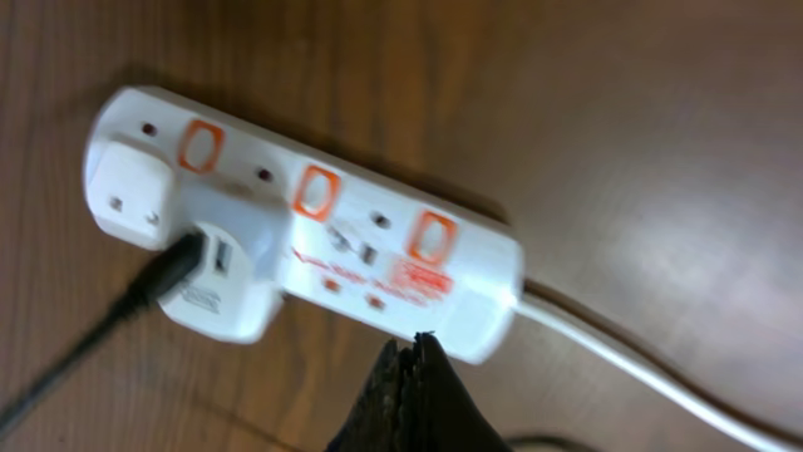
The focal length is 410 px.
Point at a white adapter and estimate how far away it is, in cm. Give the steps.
Position in the image: (330, 236)
Edges: (85, 173), (503, 336)
Size in pixels = √((503 − 85)² + (336 − 173)²) = 449 px
Actual size ≈ 20.4 cm
Distance = focal length × actual size / size in pixels = 410 × 20.4 / 449 = 18.6 cm
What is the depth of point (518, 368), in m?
0.22
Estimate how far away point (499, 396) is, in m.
0.23
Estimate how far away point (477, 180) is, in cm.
18.6
